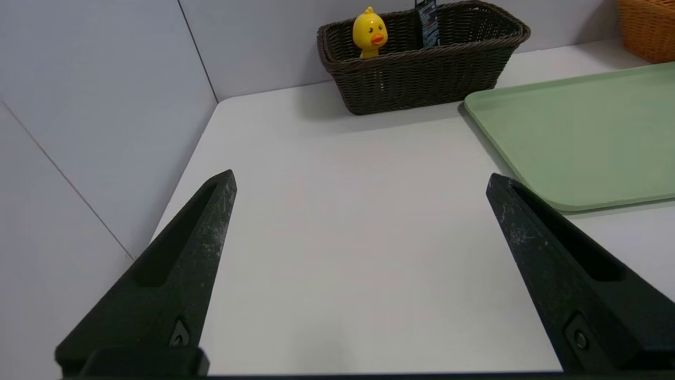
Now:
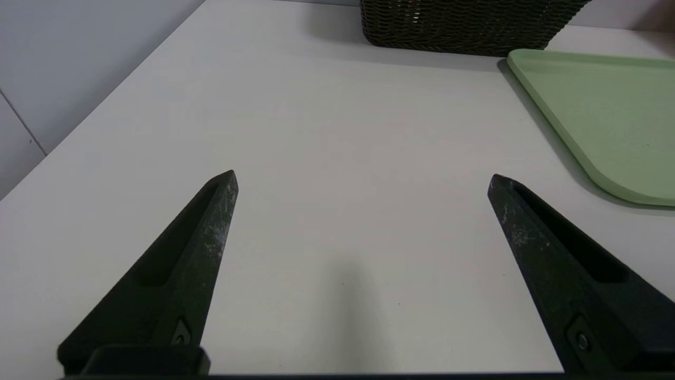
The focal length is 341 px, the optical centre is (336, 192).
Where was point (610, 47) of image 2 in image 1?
[555, 68]
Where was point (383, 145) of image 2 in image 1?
[371, 202]
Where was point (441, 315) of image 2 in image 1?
[422, 324]
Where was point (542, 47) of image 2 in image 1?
[491, 87]
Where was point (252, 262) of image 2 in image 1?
[290, 310]
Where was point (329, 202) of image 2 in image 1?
[336, 256]
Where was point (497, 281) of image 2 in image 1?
[461, 292]
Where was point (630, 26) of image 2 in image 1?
[573, 41]
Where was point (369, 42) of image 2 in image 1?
[351, 113]
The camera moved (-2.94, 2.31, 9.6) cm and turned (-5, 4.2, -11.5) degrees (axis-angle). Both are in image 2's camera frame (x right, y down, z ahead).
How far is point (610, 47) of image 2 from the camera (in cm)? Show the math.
Same point in image 1: (555, 68)
Lens distortion: small
With the camera's turn undone = (555, 68) rotated by (5, -4.2, 11.5) degrees = (550, 84)
Parallax in x = 550 - 610 = -60 px
Pixels from centre = 550 - 336 = 214 px
Depth = (focal length * move right - pixels from centre * move ahead) / parallax = (341 * (-2.94) - 214 * 9.6) / (-60) = (-1002.54 - 2054.4) / (-60) = -3056.94 / (-60) = 50.9 cm
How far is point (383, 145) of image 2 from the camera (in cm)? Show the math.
Same point in image 1: (371, 202)
Lens distortion: small
With the camera's turn undone = (371, 202) rotated by (5, -4.2, 11.5) degrees = (346, 177)
Parallax in x = 346 - 383 = -37 px
Pixels from centre = 346 - 336 = 10 px
Depth = (focal length * move right - pixels from centre * move ahead) / parallax = (341 * (-2.94) - 10 * 9.6) / (-37) = (-1002.54 - 96) / (-37) = -1098.54 / (-37) = 29.7 cm
